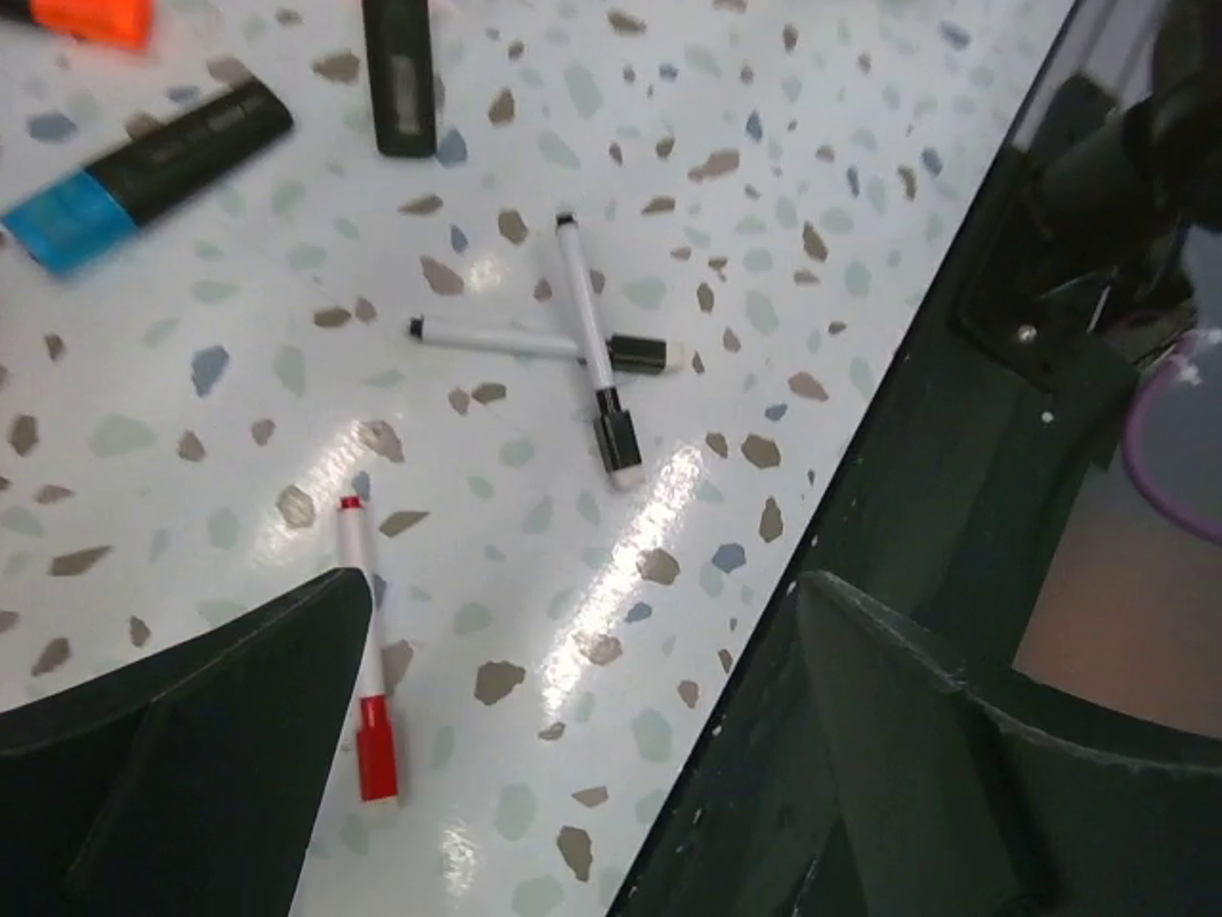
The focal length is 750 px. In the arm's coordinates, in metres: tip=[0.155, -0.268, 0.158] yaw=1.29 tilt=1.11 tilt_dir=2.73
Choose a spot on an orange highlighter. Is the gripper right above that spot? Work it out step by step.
Orange highlighter: pixel (121, 33)
Going straight down, the gripper lands at: (500, 622)
Offset right in the picture ≈ -0.153 m
Offset up in the picture ≈ 0.213 m
Picture right, in the arm's axes = (cos(yaw), sin(yaw)) = (cos(1.29), sin(1.29)) = (0.277, 0.961)
Picture up, in the arm's axes = (-sin(yaw), cos(yaw)) = (-0.961, 0.277)
Move = offset right * picture right + offset up * picture up = -0.153 * (0.277, 0.961) + 0.213 * (-0.961, 0.277) = (-0.247, -0.088) m
New position = tip + move = (0.155, -0.268) + (-0.247, -0.088) = (-0.092, -0.356) m
Length of the move = sqrt((-0.247)^2 + (-0.088)^2) = 0.262 m
Lined up (within 0.02 m)? 0.262 >= 0.02, so no
